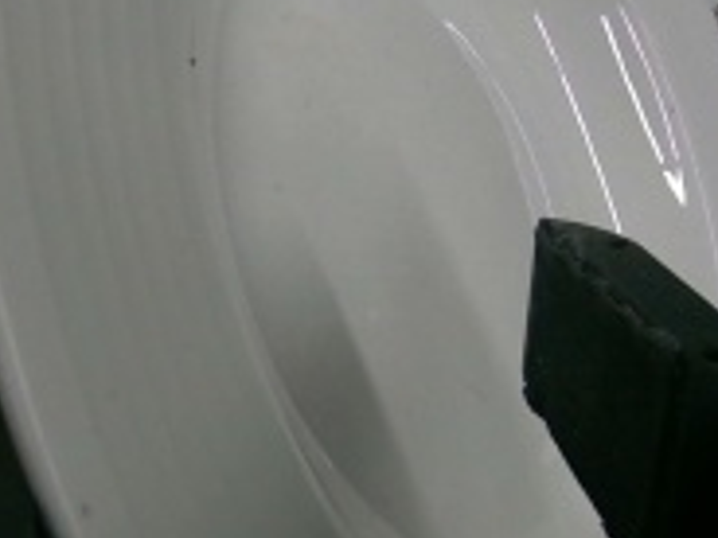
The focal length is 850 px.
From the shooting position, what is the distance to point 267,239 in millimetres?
150

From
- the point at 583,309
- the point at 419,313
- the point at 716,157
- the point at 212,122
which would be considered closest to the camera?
the point at 583,309

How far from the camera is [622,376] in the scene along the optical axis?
0.09 m

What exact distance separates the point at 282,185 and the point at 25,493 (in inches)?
3.72

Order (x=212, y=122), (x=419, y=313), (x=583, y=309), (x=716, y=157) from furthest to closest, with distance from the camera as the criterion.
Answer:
(x=716, y=157) → (x=419, y=313) → (x=212, y=122) → (x=583, y=309)

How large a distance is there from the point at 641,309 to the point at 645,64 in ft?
0.39

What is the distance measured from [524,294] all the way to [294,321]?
6.1 cm

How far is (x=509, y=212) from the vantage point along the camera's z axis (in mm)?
185

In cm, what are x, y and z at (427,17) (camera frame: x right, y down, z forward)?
(1.4, -5.2, 17.6)

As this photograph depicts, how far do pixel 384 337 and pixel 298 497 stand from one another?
3.28 inches

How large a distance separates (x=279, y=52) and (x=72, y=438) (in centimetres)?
10.6

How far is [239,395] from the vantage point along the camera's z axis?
0.08m

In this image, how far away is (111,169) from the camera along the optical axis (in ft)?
0.24

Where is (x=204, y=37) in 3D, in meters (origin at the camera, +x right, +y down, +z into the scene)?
(-0.026, -0.040, 0.142)

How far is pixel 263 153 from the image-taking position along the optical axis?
151mm

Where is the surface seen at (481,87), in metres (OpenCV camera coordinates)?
(0.026, -0.039, 0.183)

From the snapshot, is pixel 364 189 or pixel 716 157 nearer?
pixel 364 189

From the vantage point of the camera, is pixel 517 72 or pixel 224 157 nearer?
pixel 224 157

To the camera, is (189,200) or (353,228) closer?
(189,200)

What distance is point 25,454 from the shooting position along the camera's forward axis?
0.203 feet

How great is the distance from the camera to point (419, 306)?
0.555ft

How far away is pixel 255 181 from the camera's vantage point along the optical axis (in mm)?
150

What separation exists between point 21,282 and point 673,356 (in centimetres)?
5.7
